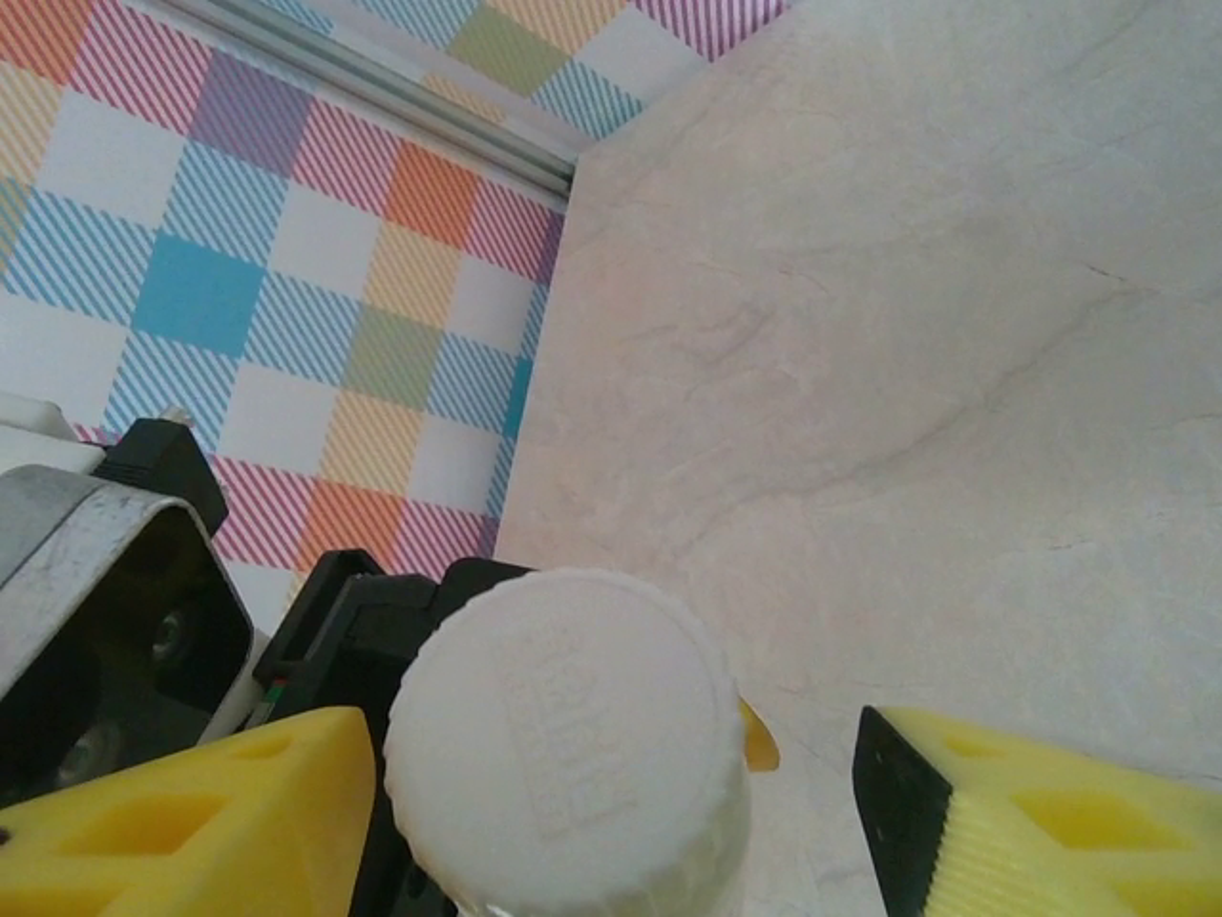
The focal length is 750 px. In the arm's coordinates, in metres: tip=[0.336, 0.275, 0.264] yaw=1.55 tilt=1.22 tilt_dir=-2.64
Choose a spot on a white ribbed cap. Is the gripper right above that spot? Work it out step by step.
White ribbed cap: at (566, 774)
Going straight down, the gripper lands at: (614, 744)
Error right in the image ≈ 0.008 m (as if seen from straight overhead; perspective puts the point's pixel left of the landing spot)
Error up in the image ≈ -0.005 m
Image right, in the arm's axes = (cos(yaw), sin(yaw)) = (cos(1.55), sin(1.55)) = (0.021, 1.000)
Image up, in the arm's axes = (-sin(yaw), cos(yaw)) = (-1.000, 0.021)
Move = error right · image right + error up · image up = 0.008 · (0.021, 1.000) + (-0.005) · (-1.000, 0.021) = (0.005, 0.008) m
New position = tip + move = (0.336, 0.275) + (0.005, 0.008) = (0.341, 0.283) m
Distance to move = √(0.005² + 0.008²) = 0.009 m
Lined up (within 0.02 m)? 0.009 < 0.02, so yes
